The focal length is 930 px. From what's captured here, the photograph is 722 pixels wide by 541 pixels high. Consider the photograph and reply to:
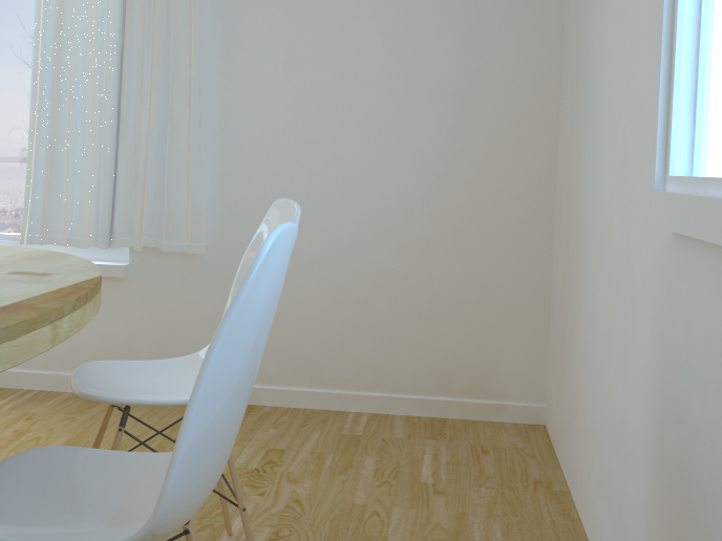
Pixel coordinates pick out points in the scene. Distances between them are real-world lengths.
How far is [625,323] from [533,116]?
1.60 meters

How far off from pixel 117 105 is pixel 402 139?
1144mm

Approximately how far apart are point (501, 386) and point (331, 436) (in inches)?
28.9

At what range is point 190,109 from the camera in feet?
12.0

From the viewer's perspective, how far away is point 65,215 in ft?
12.1

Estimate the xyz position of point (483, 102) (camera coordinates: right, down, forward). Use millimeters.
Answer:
(477, -657, 3597)

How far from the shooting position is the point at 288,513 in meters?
2.68

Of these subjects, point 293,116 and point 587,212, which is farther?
point 293,116

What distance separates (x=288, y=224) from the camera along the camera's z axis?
137cm

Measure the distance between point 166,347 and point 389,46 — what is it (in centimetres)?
152

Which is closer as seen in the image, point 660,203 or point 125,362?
point 660,203

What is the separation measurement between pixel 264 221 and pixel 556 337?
58.6 inches

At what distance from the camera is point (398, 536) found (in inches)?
100

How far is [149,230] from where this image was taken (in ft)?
12.0

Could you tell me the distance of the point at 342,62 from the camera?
3.63 metres

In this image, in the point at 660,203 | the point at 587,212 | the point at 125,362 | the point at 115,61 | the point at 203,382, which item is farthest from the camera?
the point at 115,61

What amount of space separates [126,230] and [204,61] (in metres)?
0.74

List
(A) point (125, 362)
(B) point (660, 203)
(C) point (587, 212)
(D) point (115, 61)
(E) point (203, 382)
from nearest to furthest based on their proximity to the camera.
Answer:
1. (E) point (203, 382)
2. (B) point (660, 203)
3. (A) point (125, 362)
4. (C) point (587, 212)
5. (D) point (115, 61)

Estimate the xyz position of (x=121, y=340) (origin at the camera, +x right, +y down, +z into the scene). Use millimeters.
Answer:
(-989, 286, 3839)

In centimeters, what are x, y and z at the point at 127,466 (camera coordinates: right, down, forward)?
(-40, 33, 160)

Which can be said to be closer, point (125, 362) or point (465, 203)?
point (125, 362)

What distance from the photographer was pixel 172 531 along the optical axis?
4.31ft

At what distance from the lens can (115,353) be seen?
12.6ft
